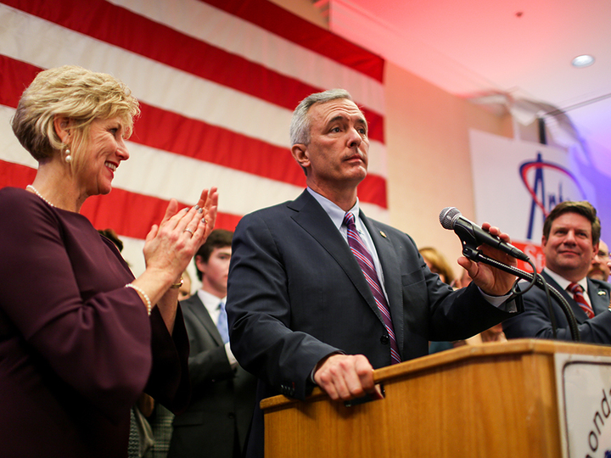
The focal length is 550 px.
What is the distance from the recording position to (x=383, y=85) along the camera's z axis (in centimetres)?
446

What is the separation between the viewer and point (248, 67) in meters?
3.64

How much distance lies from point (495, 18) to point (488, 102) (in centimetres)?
136

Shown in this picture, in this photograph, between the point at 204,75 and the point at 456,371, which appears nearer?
the point at 456,371

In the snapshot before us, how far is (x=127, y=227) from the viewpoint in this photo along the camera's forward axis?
2936 mm

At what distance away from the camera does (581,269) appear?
248 centimetres

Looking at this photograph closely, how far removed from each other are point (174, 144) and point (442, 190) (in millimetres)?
2830

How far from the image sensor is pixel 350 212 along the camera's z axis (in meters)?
1.80

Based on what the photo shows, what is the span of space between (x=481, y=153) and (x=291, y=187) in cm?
240

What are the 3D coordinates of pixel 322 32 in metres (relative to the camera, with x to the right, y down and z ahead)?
(0.12, -1.46, 4.10)

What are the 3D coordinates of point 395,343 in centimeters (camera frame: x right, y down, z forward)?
(25, 32, 153)

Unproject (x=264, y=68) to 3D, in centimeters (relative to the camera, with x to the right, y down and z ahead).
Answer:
(-28, -108, 372)

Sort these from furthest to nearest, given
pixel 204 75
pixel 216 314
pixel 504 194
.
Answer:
pixel 504 194 → pixel 204 75 → pixel 216 314

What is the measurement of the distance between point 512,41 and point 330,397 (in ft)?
15.1

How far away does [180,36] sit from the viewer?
333 centimetres

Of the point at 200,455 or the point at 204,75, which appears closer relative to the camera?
the point at 200,455

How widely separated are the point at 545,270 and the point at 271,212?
4.96 ft

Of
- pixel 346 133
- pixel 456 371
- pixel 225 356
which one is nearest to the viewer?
pixel 456 371

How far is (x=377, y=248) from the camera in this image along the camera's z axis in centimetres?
174

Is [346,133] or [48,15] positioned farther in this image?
[48,15]

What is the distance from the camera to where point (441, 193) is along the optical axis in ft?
16.9

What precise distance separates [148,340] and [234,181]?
2.39 metres

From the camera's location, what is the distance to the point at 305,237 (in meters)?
1.64
